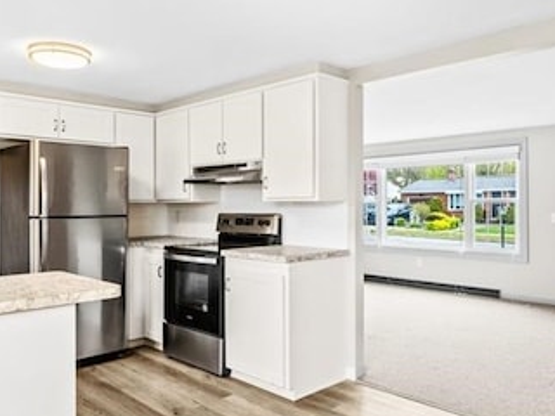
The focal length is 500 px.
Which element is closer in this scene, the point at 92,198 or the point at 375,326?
the point at 92,198

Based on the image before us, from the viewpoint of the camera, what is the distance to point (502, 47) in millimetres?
2841

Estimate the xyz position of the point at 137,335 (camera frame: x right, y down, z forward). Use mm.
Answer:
(-1225, 1119, 4469)

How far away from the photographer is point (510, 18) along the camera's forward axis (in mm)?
2628

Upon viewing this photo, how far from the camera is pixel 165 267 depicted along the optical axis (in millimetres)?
4236

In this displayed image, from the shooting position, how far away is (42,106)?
411cm

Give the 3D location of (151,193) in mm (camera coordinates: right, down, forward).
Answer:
(-1207, -145, 4869)

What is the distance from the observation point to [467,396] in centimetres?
333

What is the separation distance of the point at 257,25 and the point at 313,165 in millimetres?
1039

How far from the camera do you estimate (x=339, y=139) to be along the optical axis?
141 inches

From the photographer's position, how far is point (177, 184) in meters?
4.65

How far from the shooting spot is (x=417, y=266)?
769 cm

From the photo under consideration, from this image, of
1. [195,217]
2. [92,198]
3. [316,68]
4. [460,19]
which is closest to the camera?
[460,19]

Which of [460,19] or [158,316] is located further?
[158,316]

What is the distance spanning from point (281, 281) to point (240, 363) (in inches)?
29.3

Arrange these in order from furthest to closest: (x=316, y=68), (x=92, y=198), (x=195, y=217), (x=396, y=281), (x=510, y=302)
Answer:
(x=396, y=281), (x=510, y=302), (x=195, y=217), (x=92, y=198), (x=316, y=68)

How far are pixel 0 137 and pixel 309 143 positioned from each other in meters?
2.40

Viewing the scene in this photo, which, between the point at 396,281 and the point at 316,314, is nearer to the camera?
the point at 316,314

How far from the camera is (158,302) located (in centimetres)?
434

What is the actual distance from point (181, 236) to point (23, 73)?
2092 millimetres

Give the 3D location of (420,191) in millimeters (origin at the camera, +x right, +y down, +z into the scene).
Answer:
(2265, -264, 7892)

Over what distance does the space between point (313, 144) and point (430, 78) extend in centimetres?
131

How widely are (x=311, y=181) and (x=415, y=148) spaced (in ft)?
15.3
